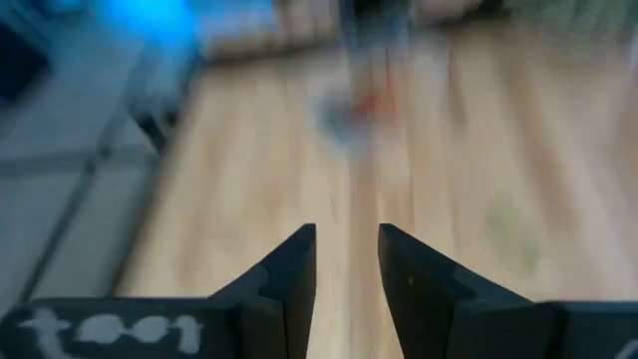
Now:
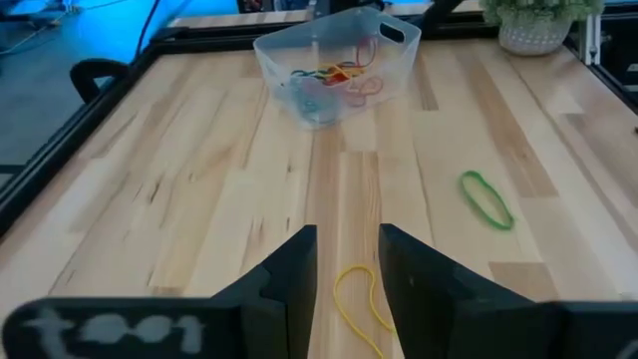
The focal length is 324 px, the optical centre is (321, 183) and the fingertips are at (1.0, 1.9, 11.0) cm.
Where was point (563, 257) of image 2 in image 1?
[581, 285]
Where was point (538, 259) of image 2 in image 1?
[557, 286]
